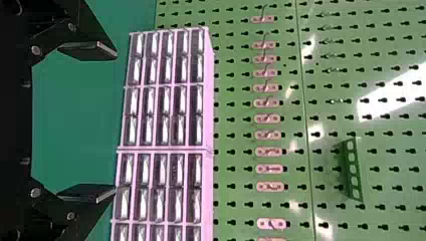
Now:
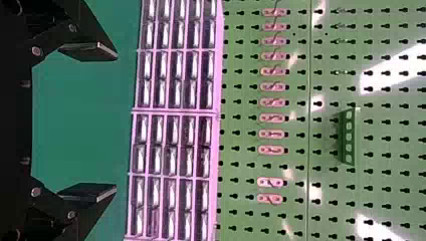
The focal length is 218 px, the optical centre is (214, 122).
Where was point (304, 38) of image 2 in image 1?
[296, 69]
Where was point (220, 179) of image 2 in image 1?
[216, 222]
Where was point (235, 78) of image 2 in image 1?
[227, 111]
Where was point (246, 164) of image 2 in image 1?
[244, 203]
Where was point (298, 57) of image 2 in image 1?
[291, 88]
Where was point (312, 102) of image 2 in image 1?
[310, 133]
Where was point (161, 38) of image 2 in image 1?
[148, 74]
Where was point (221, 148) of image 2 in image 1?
[215, 186]
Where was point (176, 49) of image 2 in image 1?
[163, 84]
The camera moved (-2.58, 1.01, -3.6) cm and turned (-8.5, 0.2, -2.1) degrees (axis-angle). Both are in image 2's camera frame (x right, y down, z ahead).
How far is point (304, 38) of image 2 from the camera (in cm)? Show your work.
Match in image 1: (296, 69)
Lens distortion: small
With the camera's turn undone = (296, 69) rotated by (8.5, -0.2, 2.1) degrees = (302, 37)
Shift in x = 302 - 304 = -2 px, too small to triangulate
Depth ~ 69.0 cm
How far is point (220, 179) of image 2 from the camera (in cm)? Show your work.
Match in image 1: (216, 222)
Lens distortion: small
With the camera's turn undone = (216, 222) rotated by (8.5, -0.2, 2.1) degrees = (212, 185)
Shift in x = 212 - 220 = -8 px, too small to triangulate
Depth ~ 70.1 cm
